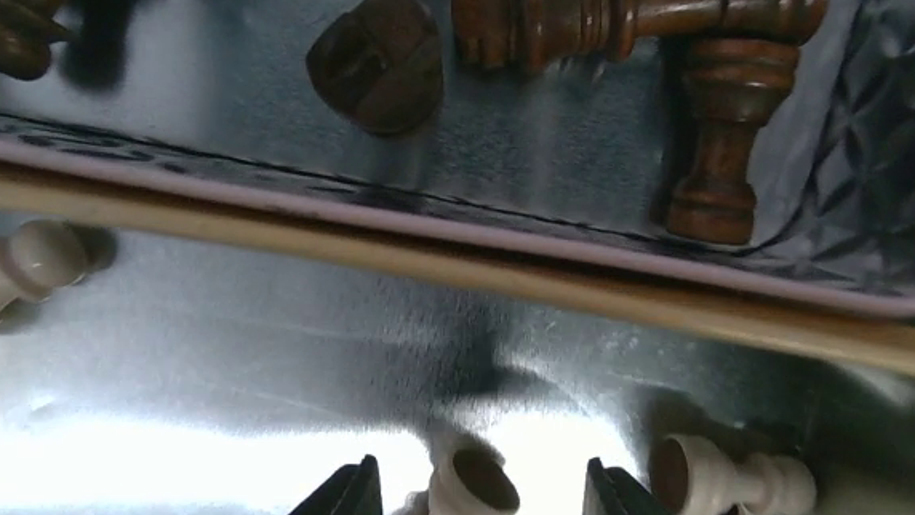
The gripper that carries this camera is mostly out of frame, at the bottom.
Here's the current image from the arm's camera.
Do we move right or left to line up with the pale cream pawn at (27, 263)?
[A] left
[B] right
A
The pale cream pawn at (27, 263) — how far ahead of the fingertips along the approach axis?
0.017 metres
